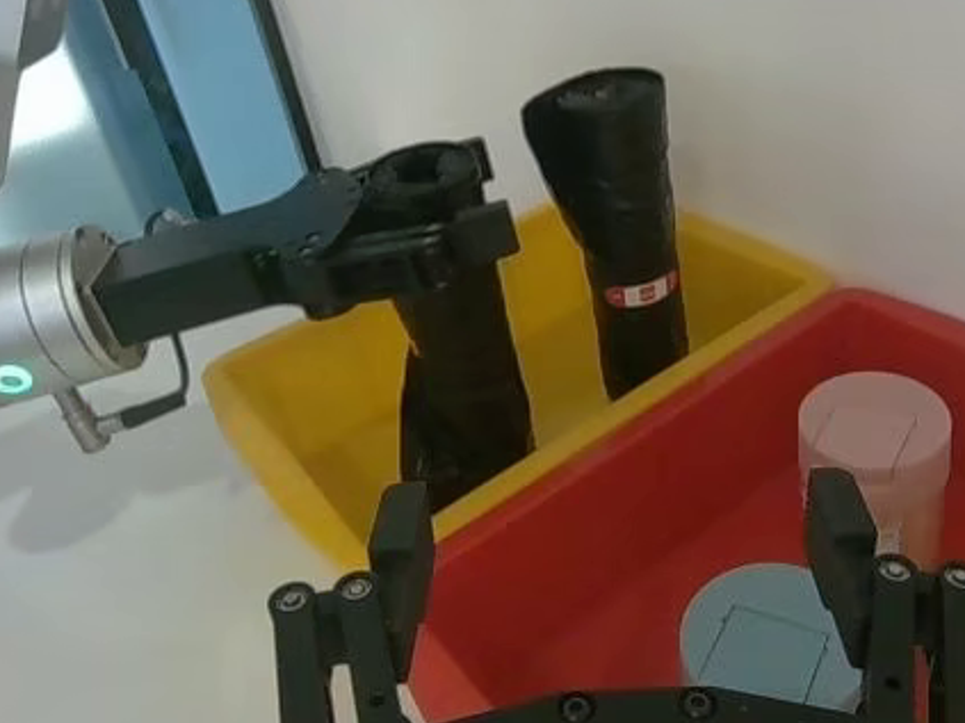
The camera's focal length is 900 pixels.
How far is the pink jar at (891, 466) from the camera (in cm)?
28.2
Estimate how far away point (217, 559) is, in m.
0.40
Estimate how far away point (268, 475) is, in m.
0.34
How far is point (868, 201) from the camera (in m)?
0.37
